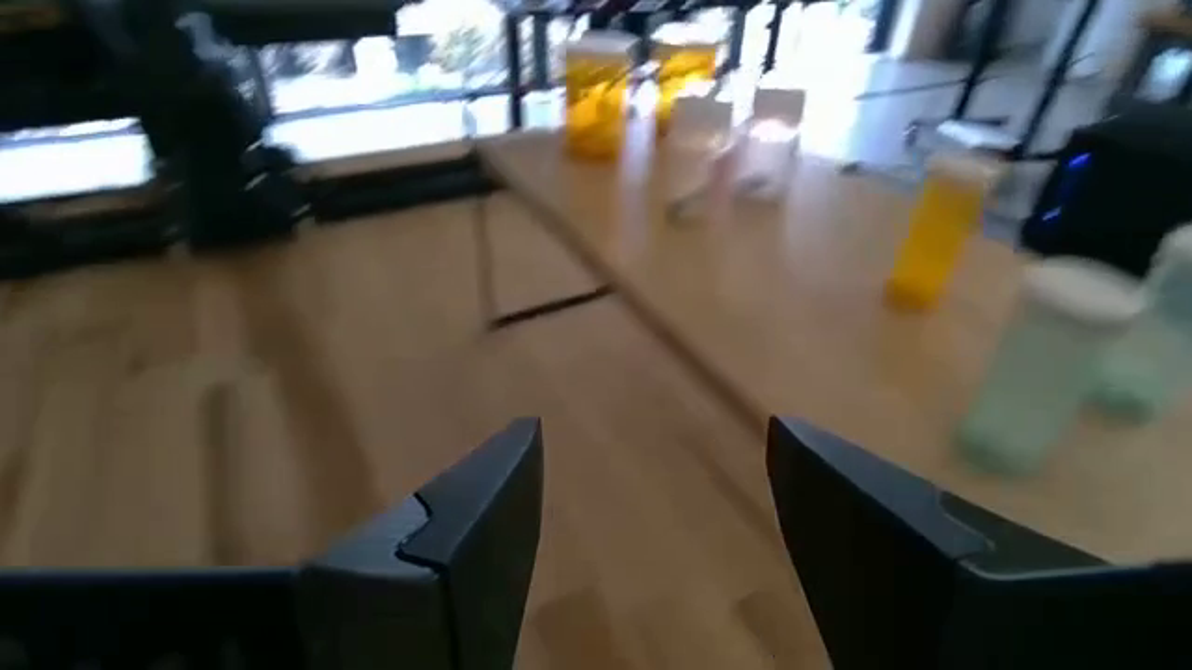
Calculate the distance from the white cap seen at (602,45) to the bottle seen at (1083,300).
Approximately 0.280 m.
